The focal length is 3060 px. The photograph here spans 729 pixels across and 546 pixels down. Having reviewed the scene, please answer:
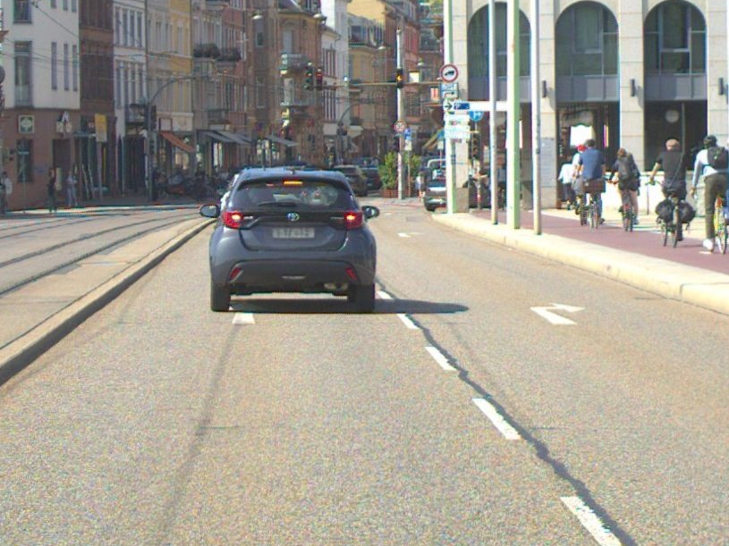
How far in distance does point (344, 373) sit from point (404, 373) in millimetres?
446

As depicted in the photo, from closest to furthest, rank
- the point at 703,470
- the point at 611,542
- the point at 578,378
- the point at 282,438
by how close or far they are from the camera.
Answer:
the point at 611,542
the point at 703,470
the point at 282,438
the point at 578,378

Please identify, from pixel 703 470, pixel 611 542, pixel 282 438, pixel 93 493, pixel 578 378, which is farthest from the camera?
pixel 578 378

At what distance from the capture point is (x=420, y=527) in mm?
12913

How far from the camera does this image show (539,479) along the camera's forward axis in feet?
48.4

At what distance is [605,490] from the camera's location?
1425cm

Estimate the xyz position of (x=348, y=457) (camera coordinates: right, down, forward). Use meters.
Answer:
(-0.08, 0.95, 15.80)

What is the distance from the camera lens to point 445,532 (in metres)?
12.6

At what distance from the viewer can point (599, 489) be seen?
14278 millimetres

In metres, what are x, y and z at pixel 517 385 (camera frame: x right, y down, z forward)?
(1.04, 0.76, 20.80)

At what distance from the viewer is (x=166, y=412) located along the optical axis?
61.0ft

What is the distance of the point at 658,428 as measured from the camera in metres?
17.7

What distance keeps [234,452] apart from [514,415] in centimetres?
288

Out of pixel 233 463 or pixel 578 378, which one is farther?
pixel 578 378

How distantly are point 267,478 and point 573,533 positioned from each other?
2.47 meters

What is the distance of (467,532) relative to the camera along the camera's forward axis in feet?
41.4

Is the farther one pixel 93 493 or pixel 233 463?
pixel 233 463

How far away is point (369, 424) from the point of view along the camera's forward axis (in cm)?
1792

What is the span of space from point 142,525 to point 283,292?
63.3 ft

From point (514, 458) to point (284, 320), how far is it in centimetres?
1397

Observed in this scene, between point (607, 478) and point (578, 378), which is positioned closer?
point (607, 478)

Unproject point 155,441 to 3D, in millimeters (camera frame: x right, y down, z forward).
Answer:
(-1140, 914, 16699)

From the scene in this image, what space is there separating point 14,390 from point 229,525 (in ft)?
24.8
